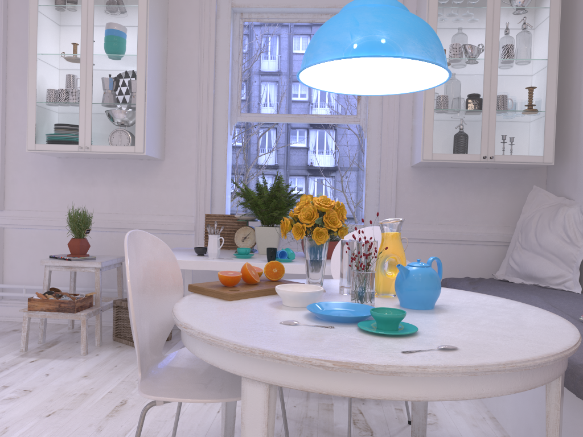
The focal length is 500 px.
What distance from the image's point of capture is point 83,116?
3.36m

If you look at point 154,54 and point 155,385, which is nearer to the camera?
point 155,385

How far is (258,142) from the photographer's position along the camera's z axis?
213 inches

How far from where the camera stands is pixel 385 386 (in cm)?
99

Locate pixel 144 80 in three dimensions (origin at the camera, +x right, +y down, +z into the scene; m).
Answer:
(-0.96, -0.91, 3.32)

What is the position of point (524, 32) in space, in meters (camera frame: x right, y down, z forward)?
(1.45, -1.16, 3.15)

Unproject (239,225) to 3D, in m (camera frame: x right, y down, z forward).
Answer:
(-0.35, 0.04, 3.39)

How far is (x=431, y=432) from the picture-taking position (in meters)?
2.11

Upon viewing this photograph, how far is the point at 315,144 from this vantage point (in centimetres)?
698

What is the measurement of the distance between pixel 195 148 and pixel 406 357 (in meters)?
2.96

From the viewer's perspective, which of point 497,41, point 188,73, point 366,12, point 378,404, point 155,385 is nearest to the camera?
point 155,385

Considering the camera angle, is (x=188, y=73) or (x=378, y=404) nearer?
(x=378, y=404)

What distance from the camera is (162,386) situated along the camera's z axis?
53.3 inches

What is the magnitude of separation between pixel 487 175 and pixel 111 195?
274 cm

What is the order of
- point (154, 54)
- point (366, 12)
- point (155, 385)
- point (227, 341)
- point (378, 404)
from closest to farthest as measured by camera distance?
point (227, 341), point (155, 385), point (366, 12), point (378, 404), point (154, 54)

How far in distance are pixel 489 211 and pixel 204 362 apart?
2654mm

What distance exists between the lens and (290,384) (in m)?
1.04

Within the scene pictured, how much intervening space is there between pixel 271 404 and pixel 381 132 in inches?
112

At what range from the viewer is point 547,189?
138 inches

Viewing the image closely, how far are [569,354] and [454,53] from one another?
8.19 ft

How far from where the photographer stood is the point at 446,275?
3.61 metres

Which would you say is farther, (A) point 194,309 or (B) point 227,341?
(A) point 194,309

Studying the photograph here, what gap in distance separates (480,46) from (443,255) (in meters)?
1.42
